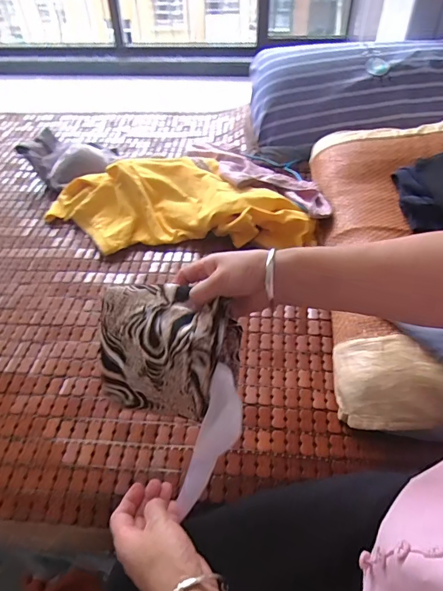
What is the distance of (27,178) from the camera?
910mm

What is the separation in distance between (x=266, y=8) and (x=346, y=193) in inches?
84.63

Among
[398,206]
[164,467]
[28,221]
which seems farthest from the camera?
[28,221]

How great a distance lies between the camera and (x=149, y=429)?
0.514 m

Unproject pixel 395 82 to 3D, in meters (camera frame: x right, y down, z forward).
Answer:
(0.358, -0.438, 0.858)

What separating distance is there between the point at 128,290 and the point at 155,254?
28.2cm

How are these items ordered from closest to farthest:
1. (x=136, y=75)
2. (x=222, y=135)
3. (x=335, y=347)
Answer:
(x=335, y=347) < (x=222, y=135) < (x=136, y=75)

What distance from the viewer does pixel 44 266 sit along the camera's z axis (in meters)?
0.714

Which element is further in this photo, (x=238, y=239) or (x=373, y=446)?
(x=238, y=239)

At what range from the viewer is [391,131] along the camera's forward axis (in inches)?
31.48

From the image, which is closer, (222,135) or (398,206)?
(398,206)

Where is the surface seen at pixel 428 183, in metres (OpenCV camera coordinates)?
(0.328, -0.178, 0.660)

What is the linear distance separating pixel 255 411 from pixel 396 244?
0.271 metres

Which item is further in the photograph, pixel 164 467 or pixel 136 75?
pixel 136 75

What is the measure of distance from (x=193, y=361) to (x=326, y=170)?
21.27 inches

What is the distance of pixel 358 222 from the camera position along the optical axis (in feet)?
2.238

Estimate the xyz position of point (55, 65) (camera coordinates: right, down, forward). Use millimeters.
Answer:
(-909, -1259, 2280)

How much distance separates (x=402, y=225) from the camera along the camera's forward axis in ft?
2.207

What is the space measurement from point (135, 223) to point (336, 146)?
421 mm

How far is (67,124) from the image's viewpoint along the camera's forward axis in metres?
1.071

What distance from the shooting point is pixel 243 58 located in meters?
2.149

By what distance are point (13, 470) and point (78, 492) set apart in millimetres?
85

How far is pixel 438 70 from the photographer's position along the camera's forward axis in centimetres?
85.7
